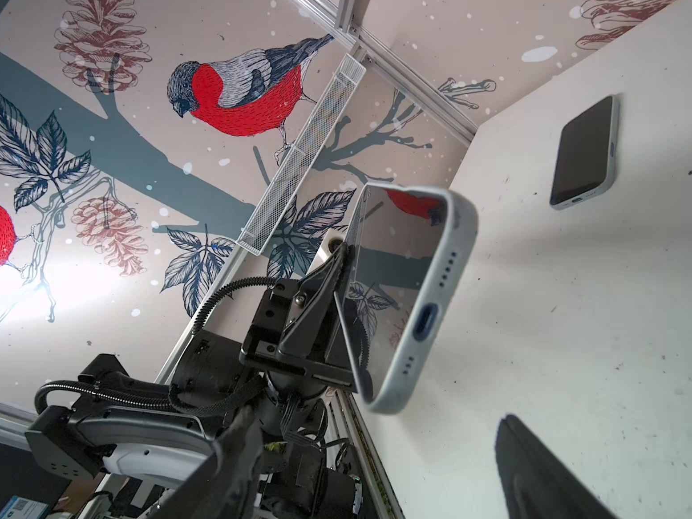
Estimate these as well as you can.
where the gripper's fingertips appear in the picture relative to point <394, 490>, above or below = above
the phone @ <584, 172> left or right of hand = right
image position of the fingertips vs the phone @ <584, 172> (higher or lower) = lower
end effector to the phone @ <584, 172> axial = 30.6 cm
